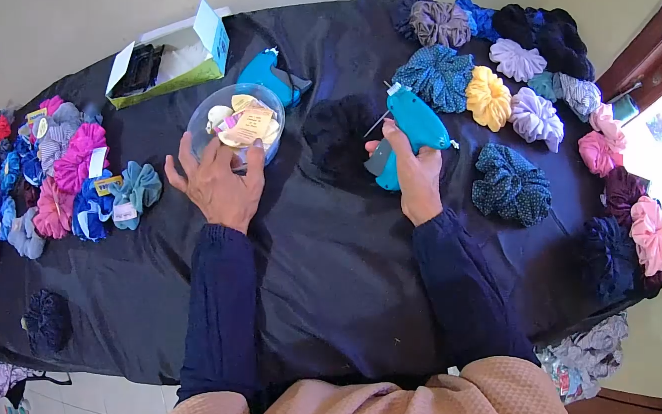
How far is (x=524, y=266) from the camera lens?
0.386 meters

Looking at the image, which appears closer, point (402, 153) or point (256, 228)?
point (402, 153)

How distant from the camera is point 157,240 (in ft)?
1.371

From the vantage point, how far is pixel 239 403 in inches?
11.24

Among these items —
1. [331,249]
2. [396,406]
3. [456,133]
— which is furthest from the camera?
[456,133]

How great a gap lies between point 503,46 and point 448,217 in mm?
431

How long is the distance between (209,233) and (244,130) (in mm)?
164

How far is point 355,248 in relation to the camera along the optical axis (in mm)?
403

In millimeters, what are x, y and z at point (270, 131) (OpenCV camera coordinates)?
(-89, -111, 436)

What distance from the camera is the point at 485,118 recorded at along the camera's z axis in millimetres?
450

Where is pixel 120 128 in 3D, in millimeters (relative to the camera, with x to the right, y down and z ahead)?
(-417, -159, 488)

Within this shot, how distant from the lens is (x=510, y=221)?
0.404 meters

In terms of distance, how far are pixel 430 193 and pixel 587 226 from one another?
0.287 m

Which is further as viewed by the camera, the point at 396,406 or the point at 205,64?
the point at 205,64

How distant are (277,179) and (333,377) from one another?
0.940 ft

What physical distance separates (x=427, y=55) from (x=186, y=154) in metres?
0.420

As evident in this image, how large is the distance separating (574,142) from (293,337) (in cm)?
66.7

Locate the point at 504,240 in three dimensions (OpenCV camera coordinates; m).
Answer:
(0.258, 0.048, 0.402)

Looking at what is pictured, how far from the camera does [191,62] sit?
506 mm

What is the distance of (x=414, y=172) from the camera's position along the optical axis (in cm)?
35.6

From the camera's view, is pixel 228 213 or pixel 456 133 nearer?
pixel 228 213

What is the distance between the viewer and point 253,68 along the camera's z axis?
0.486 meters

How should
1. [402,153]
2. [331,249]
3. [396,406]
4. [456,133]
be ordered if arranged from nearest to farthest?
[396,406] → [402,153] → [331,249] → [456,133]
